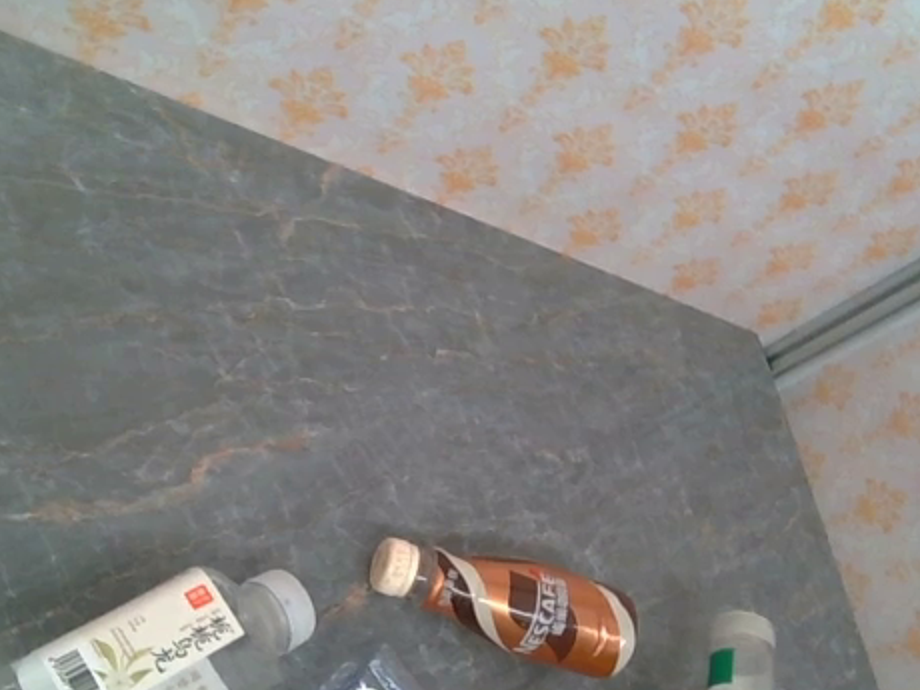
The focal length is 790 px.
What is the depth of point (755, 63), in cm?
56.5
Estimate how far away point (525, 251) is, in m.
0.69
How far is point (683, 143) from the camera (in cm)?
62.7
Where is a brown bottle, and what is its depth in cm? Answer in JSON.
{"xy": [547, 615], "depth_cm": 45.4}
